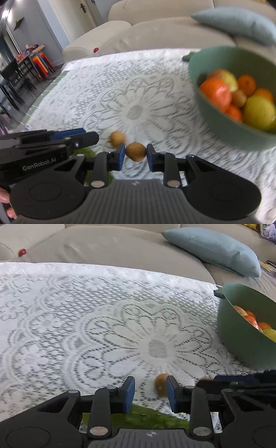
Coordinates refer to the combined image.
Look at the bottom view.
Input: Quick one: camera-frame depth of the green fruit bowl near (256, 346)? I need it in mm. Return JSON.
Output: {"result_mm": 206}
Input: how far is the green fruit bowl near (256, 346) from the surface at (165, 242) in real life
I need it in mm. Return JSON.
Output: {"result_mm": 647}
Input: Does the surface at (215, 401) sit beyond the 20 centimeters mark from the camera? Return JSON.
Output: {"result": false}
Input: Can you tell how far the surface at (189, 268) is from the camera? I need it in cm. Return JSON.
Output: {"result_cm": 56.1}
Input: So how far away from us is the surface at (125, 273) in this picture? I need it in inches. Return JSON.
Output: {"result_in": 16.6}
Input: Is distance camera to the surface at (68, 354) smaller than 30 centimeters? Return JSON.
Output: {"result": true}
